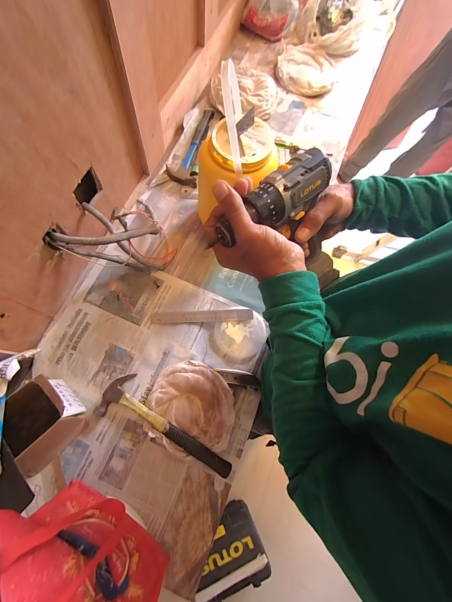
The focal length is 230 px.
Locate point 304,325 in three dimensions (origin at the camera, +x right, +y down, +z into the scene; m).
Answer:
(0.083, 0.030, 0.264)

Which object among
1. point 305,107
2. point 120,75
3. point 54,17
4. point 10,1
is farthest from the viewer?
point 305,107

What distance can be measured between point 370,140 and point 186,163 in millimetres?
1271

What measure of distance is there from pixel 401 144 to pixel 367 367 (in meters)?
2.129

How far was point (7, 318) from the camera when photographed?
0.390 metres

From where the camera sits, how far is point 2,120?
11.73 inches

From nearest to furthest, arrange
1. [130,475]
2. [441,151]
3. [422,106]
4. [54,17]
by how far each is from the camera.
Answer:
[54,17]
[130,475]
[422,106]
[441,151]

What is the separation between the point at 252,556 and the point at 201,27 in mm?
1818

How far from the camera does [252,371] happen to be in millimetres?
526

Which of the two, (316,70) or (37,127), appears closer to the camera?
(37,127)

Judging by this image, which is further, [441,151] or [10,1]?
[441,151]

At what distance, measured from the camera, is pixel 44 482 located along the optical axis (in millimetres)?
392

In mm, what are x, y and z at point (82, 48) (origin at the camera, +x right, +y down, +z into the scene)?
(-229, -391, 378)

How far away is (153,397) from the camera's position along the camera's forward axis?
0.464 meters

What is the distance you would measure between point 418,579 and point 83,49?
2.261 ft

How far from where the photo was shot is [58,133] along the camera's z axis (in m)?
0.384

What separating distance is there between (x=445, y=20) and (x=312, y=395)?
213.4cm

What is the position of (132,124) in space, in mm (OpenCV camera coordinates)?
(-222, -400, 553)

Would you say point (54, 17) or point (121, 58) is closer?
point (54, 17)

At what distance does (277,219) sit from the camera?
0.311 m

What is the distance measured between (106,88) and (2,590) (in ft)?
2.466

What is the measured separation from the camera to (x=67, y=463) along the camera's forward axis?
1.354 feet

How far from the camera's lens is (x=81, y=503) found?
338 millimetres
